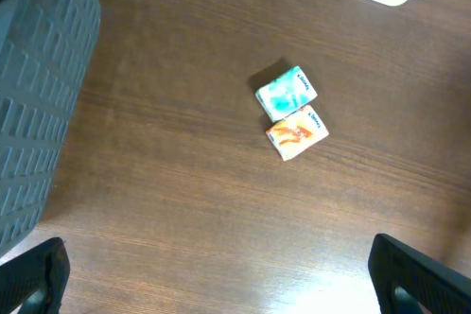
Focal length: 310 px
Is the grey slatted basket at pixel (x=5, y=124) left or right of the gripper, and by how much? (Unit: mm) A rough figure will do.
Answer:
169 left
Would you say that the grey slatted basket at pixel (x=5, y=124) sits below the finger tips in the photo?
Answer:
no
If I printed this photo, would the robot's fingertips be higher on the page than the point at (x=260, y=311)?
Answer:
yes
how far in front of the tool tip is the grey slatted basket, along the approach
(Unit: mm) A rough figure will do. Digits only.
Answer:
150
